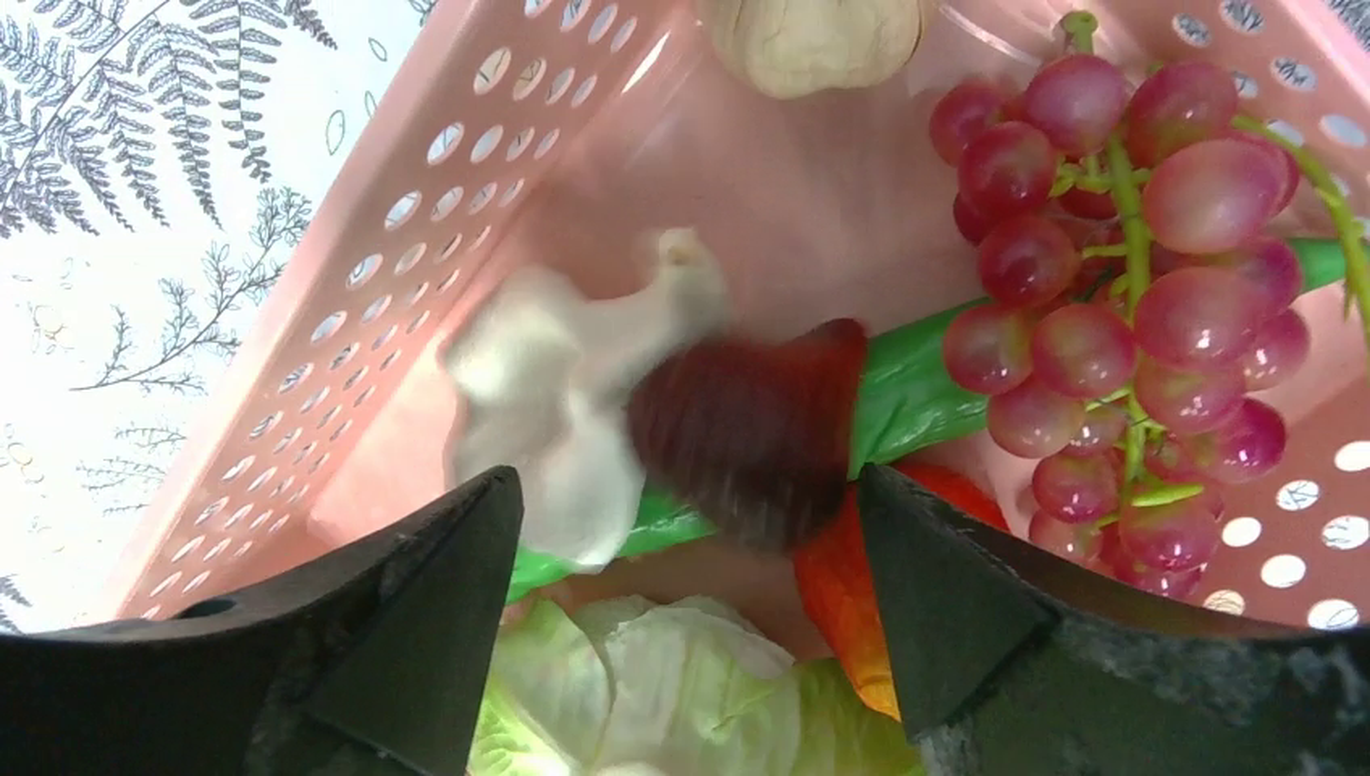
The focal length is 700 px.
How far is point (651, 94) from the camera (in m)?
0.18
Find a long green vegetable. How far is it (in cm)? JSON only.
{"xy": [915, 411], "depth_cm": 17.1}
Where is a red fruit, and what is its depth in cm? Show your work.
Position in the image: (739, 411)
Opposite edges: (740, 338), (774, 550)
Apparent size = √((774 - 740)² + (550 - 338)²) = 215 px
Physical size ≈ 4.8 cm
Depth = focal length · physical size / apparent size = 700 · 4.8 / 215 = 15.6 cm
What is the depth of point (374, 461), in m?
0.23
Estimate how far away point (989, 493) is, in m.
0.20
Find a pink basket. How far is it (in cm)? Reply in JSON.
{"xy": [567, 133], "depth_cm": 17.2}
